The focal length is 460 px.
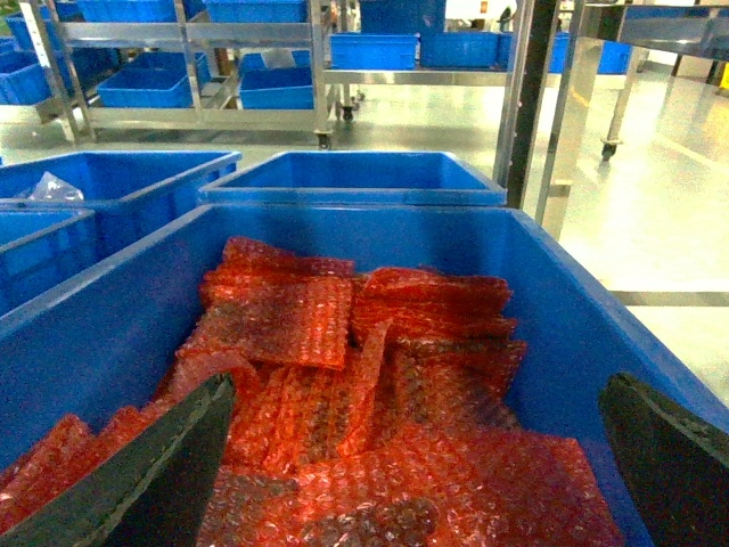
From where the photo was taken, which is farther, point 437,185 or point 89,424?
point 437,185

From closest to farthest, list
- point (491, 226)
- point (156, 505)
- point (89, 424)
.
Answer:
point (156, 505), point (89, 424), point (491, 226)

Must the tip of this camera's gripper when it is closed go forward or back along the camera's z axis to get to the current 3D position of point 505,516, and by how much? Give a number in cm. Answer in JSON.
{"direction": "forward", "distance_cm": 10.4}

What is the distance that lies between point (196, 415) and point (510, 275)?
1.383ft

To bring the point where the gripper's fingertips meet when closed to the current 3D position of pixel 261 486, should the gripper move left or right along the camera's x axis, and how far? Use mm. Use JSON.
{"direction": "left", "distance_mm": 67}

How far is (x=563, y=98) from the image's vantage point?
70.0 cm

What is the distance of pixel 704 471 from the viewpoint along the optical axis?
0.243ft

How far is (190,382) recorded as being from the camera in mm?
328

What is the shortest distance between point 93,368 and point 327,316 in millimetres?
178

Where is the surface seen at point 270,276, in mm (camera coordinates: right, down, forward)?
(-104, -5, 464)

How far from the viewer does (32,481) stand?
0.728 feet

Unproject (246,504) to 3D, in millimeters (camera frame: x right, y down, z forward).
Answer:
(-62, 110, 223)

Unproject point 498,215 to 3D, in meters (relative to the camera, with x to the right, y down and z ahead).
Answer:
(0.136, -0.071, 0.499)

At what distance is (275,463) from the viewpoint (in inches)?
10.30

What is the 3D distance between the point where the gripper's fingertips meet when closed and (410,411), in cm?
23.8

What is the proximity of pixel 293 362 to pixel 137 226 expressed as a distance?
33.8cm

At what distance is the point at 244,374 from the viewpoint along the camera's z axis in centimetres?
31.4

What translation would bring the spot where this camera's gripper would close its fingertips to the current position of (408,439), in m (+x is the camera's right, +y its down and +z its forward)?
(0.011, 0.068, 0.160)

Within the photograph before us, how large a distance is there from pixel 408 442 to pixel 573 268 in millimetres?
177

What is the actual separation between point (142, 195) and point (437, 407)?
1.475ft

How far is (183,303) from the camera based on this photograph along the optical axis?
42.5cm

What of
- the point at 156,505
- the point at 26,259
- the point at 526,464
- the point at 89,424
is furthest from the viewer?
the point at 26,259

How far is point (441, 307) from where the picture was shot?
42.6cm

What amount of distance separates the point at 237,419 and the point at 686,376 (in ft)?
0.803

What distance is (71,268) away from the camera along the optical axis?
0.454 meters

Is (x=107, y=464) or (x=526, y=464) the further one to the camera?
(x=526, y=464)

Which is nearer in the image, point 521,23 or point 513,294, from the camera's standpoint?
point 513,294
